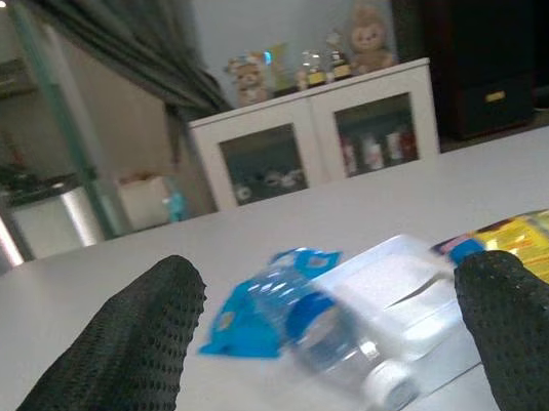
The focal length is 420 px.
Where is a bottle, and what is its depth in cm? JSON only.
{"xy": [324, 335], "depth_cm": 29.0}
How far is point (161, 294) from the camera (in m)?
0.082
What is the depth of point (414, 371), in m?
0.255
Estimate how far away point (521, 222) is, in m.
0.275
